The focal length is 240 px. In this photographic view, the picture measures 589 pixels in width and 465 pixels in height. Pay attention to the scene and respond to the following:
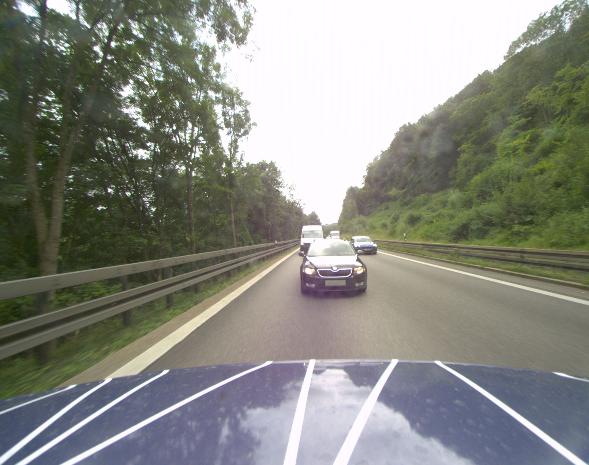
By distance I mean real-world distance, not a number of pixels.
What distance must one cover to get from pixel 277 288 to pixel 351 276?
2523mm

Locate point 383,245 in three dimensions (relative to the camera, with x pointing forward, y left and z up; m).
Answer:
(24.95, -9.41, -1.38)

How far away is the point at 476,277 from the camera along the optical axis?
26.1 ft

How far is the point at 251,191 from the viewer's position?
31.2 meters

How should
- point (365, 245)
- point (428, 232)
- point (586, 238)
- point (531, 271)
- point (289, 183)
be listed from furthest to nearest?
point (289, 183)
point (428, 232)
point (365, 245)
point (586, 238)
point (531, 271)

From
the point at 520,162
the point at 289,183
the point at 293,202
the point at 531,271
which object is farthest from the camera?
the point at 289,183

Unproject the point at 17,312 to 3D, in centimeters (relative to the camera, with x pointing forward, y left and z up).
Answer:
(294, 306, -89)

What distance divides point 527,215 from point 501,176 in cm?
1302

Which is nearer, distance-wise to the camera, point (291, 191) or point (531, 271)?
point (531, 271)

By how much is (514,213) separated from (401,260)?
6896 mm

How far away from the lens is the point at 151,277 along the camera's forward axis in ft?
16.8

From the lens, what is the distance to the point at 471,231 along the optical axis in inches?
673

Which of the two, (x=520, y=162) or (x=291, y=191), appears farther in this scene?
(x=291, y=191)

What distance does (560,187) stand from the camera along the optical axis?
13117 millimetres

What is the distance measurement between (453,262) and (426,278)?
444 cm

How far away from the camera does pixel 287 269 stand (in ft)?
40.3

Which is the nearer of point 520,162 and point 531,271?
point 531,271

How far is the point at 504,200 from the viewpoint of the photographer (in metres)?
13.7

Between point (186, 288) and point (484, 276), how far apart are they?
9633 millimetres

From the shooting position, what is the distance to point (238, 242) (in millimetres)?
24531

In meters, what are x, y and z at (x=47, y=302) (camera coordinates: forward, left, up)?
(3.24, 3.03, -0.87)

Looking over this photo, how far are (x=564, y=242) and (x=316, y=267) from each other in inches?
387

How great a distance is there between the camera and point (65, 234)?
982 cm
